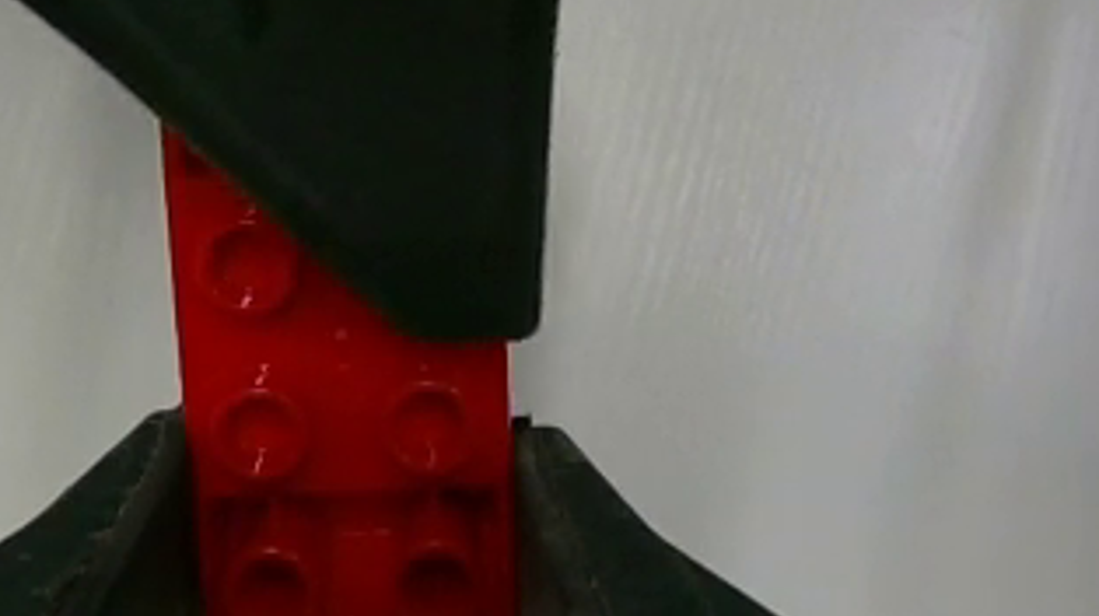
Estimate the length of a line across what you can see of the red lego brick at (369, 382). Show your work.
Physical size: about 3.0 cm
Opposite edges: (183, 392), (505, 375)
Size in the image = sqrt((505 - 183)^2 + (392 - 375)^2) = 322 px
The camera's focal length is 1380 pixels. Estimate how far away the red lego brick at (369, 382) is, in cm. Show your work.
Depth = focal length * physical size / size in the image = 1380 * 3.0 / 322 = 12.9 cm
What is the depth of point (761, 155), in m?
0.321
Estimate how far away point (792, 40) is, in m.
0.321
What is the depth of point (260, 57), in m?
0.106
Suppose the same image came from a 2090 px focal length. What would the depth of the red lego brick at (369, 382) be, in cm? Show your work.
Depth = focal length * physical size / size in the image = 2090 * 3.0 / 322 = 19.5 cm
